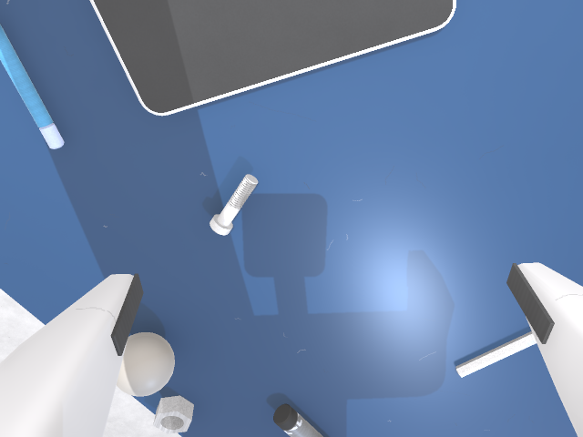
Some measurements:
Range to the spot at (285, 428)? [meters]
0.352 m.
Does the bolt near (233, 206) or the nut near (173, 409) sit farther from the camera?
The nut.
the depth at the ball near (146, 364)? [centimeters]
28.4 cm.
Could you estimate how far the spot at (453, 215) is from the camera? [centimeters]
27.5 cm.
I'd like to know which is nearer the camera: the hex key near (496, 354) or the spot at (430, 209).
The spot at (430, 209).
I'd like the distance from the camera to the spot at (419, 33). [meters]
0.211 m.
